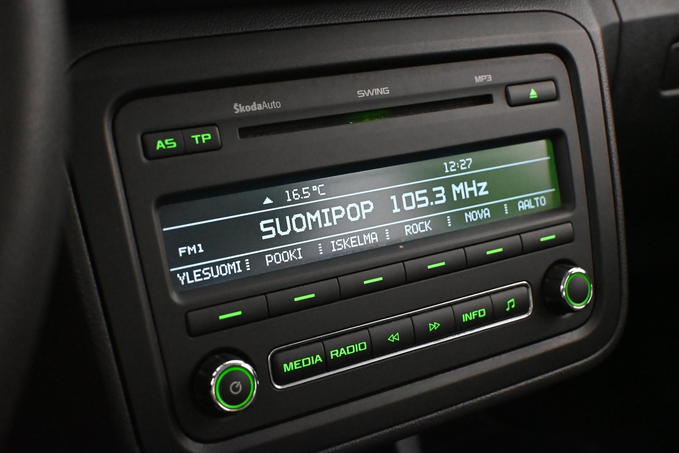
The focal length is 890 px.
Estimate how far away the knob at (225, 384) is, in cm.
33.0
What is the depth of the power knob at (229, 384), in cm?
33.0
